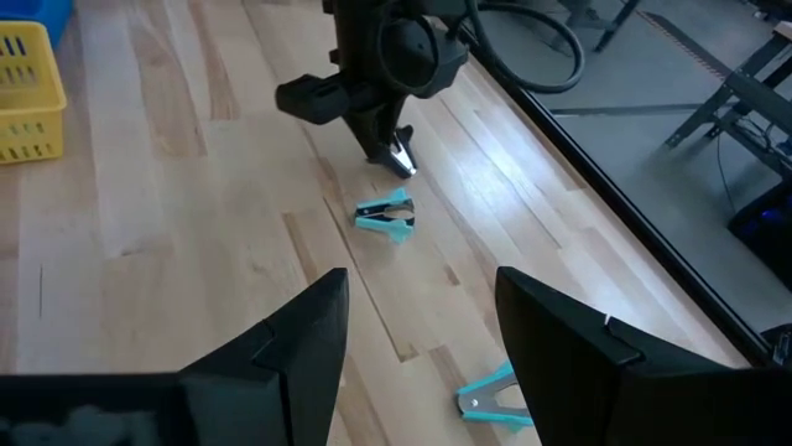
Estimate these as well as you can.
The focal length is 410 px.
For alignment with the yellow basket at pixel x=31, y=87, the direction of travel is left.
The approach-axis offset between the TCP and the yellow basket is 27.1 centimetres.
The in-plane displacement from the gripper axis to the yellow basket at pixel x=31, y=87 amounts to 32.7 centimetres left and 4.3 centimetres up.
